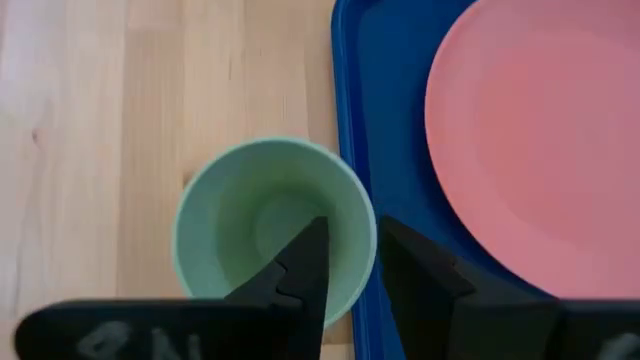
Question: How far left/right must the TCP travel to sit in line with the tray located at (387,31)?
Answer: Centering the tool tip on the tray located at (387,31) calls for a sideways translation of 4.4 cm right.

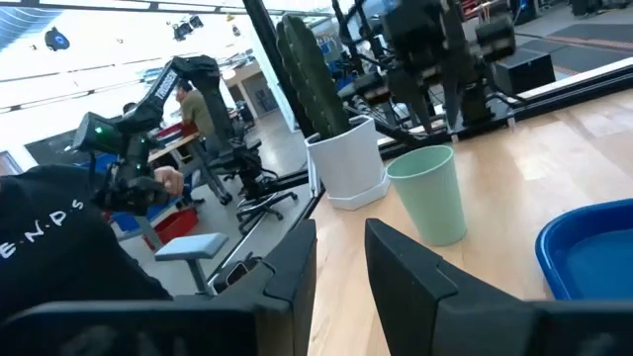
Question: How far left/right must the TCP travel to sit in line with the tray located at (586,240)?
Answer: Centering the tool tip on the tray located at (586,240) calls for a sideways translation of 24.9 cm right.

